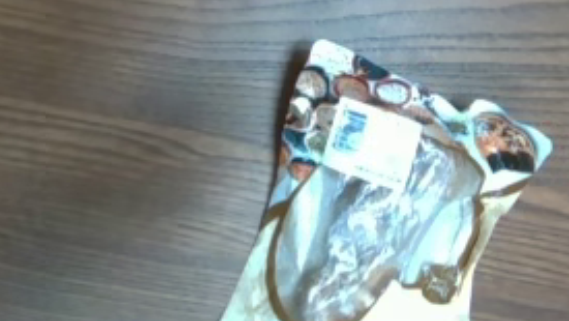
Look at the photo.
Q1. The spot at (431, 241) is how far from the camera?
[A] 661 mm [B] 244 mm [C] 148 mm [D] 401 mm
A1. D

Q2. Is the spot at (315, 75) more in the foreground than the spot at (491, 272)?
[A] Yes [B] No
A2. A

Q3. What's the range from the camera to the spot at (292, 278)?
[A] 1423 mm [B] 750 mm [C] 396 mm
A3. C

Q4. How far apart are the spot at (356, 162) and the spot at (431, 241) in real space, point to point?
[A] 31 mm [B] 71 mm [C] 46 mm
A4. B

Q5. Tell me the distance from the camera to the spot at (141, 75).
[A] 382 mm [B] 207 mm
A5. A

